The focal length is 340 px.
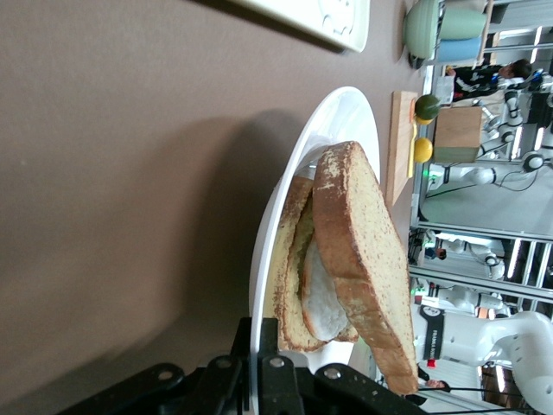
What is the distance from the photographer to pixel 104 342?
12.3 cm

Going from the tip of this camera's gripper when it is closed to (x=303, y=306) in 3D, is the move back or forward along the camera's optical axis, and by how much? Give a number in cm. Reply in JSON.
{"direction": "forward", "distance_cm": 2.2}

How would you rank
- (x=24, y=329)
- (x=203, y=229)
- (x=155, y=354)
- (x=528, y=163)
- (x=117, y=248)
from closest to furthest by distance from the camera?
(x=24, y=329)
(x=117, y=248)
(x=155, y=354)
(x=203, y=229)
(x=528, y=163)

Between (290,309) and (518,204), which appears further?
(518,204)

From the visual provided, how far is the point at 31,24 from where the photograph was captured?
91 mm

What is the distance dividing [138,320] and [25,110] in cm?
8.6

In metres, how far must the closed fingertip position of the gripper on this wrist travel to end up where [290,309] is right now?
0.02

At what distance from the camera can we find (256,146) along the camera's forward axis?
203mm

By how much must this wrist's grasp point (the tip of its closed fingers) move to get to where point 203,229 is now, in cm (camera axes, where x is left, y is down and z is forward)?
(2.7, -5.3, 0.3)

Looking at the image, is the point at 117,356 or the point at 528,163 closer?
the point at 117,356

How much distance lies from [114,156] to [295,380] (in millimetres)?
98

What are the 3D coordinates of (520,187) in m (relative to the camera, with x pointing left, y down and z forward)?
(-1.587, -0.159, 2.182)

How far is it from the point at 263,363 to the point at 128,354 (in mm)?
58

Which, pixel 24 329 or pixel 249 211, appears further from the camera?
pixel 249 211

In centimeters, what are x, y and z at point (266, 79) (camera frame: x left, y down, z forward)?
(0.8, -8.2, 20.7)

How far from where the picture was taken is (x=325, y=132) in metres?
0.21

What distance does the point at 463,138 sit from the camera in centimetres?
249.8

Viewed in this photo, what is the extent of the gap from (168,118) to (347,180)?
0.09 m

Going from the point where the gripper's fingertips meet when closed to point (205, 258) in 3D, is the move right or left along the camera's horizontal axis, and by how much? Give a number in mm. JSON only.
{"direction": "left", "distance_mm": 27}

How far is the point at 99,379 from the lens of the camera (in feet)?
0.40

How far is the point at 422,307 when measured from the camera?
0.81 metres

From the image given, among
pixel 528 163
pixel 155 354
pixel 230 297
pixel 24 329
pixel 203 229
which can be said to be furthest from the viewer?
pixel 528 163

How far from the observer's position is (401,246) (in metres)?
0.25

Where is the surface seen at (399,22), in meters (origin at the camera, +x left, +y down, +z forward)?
(-0.226, -0.355, 0.625)

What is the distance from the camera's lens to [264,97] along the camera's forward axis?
207 mm

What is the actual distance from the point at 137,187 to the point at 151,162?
1.2 centimetres

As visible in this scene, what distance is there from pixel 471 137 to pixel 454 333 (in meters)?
2.18
